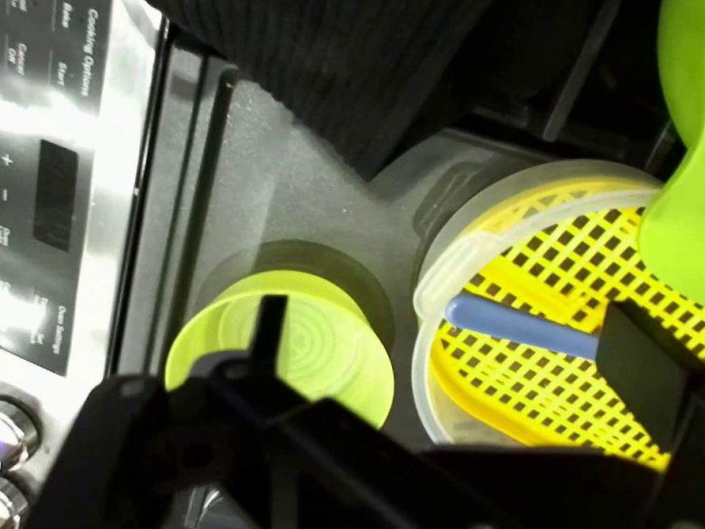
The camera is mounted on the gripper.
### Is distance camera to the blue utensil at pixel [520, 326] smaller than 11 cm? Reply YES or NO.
NO.

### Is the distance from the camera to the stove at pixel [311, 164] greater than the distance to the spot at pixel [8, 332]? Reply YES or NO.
NO.

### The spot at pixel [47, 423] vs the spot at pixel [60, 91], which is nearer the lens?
The spot at pixel [60, 91].

